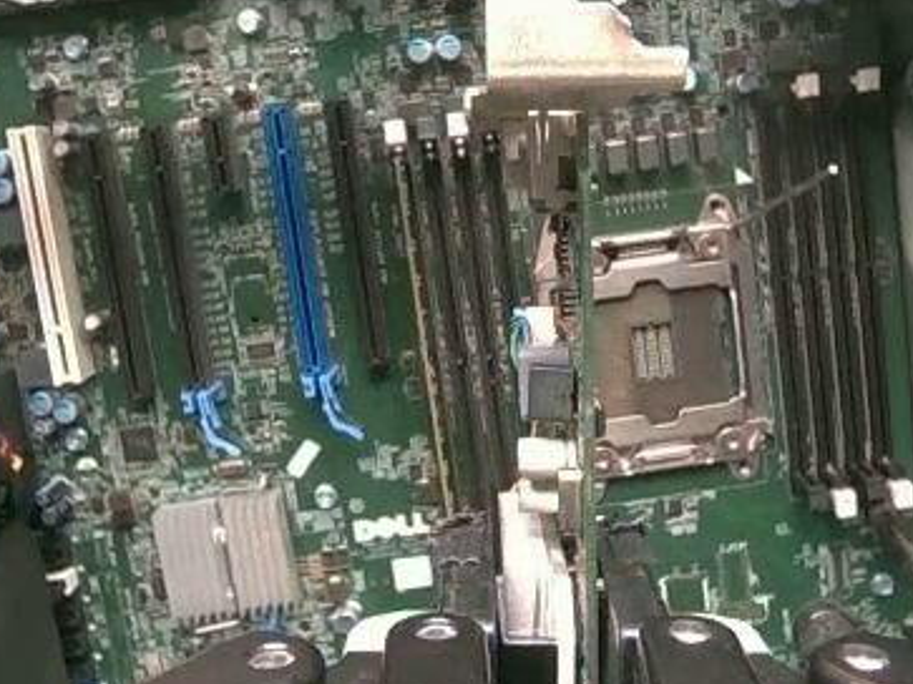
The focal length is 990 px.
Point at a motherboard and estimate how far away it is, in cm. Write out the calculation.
Position in the image: (240, 207)
Edges: (27, 394), (894, 226)
Size in pixels = √((894 - 27)² + (394 - 226)²) = 883 px
Actual size ≈ 30.5 cm
Distance = focal length × actual size / size in pixels = 990 × 30.5 / 883 = 34.2 cm
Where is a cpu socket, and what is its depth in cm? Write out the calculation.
Position in the image: (680, 370)
Edges: (675, 229), (685, 465)
Size in pixels = √((685 - 675)² + (465 - 229)²) = 236 px
Actual size ≈ 8.3 cm
Distance = focal length × actual size / size in pixels = 990 × 8.3 / 236 = 34.8 cm
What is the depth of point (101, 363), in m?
0.34
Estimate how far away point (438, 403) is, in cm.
34.1
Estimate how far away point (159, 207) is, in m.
0.33
